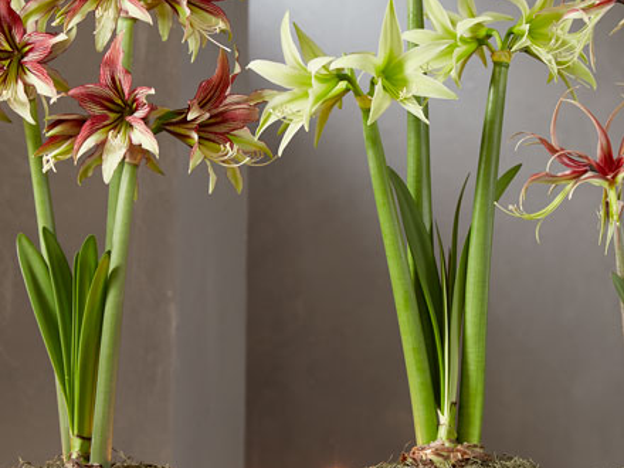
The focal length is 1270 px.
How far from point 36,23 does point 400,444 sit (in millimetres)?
2301

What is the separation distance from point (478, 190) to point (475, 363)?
0.49 feet

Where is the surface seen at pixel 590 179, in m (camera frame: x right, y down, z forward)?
(0.21, -0.04, 0.96)

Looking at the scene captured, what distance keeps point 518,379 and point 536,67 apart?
31.2 inches

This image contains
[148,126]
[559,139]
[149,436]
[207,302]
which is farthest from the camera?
[559,139]

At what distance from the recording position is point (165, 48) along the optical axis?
6.13 ft

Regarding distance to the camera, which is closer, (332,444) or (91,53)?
(91,53)

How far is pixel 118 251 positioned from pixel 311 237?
7.21 feet

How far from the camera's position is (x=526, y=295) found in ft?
10.5

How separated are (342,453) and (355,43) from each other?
41.6 inches

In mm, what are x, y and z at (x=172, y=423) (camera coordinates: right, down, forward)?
(-201, 274, 1845)

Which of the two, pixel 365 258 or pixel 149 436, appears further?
pixel 365 258

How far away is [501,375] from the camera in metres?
3.22

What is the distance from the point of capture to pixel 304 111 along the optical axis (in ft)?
3.31

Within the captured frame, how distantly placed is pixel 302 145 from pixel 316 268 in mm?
322

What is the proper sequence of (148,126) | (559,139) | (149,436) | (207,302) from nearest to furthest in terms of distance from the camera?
(148,126)
(149,436)
(207,302)
(559,139)

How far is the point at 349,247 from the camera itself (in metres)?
3.28

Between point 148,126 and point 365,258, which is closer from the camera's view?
point 148,126

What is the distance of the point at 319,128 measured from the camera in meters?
1.02

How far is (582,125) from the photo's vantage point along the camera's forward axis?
3.22m

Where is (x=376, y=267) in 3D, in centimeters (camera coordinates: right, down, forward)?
(17, 9, 326)

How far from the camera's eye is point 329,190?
3.29m

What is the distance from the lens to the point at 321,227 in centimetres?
329
